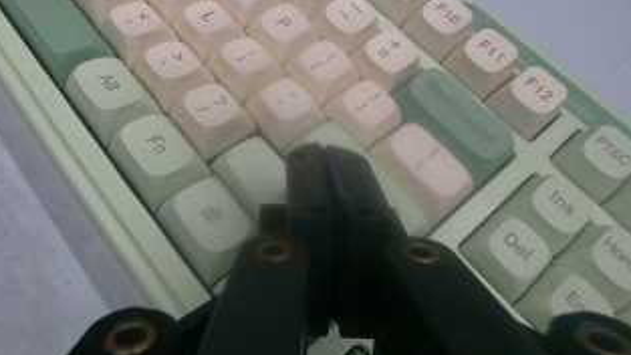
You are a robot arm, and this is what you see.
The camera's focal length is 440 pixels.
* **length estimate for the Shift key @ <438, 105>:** 3.6 cm
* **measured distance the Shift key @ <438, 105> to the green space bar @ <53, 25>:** 11.2 cm
